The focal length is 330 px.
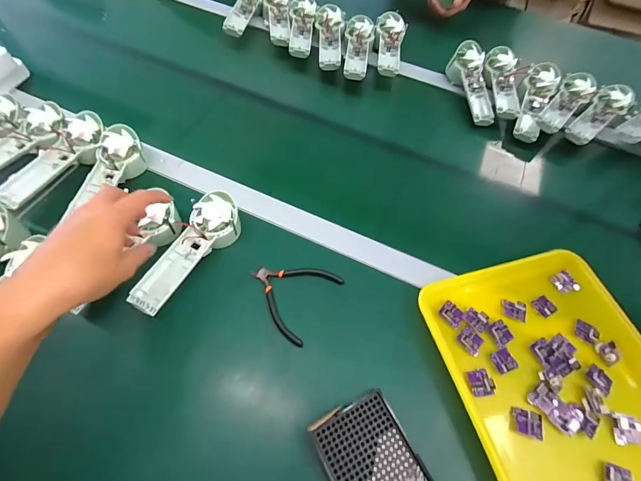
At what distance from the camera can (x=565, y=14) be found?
5.546 feet

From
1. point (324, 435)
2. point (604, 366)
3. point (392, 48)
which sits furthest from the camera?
point (392, 48)

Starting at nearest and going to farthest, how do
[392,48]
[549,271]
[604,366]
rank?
[604,366], [549,271], [392,48]

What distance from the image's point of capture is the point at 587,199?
0.686 meters

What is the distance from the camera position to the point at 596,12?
170.1cm

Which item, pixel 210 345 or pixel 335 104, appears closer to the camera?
pixel 210 345

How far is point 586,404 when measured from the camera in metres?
0.375

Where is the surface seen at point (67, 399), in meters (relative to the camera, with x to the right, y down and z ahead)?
(-0.294, 0.185, 0.383)

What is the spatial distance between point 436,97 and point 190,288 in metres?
0.583

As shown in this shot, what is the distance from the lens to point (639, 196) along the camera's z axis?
0.622 metres

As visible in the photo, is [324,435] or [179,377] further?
[179,377]

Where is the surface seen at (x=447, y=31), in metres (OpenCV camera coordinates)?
(0.313, -0.515, 0.814)

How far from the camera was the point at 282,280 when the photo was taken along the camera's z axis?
1.746 ft

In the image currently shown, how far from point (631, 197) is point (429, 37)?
57.5 cm

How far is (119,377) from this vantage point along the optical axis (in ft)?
1.392

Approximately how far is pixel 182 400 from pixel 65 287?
274 millimetres

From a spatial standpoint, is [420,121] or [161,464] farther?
[420,121]

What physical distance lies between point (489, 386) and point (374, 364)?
0.156m

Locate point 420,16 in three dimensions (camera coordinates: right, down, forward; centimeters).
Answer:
(25.2, -56.2, 82.9)

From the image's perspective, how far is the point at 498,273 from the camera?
43.0 centimetres

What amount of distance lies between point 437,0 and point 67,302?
0.856 meters

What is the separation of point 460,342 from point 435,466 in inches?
5.77

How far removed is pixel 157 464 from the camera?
424 mm
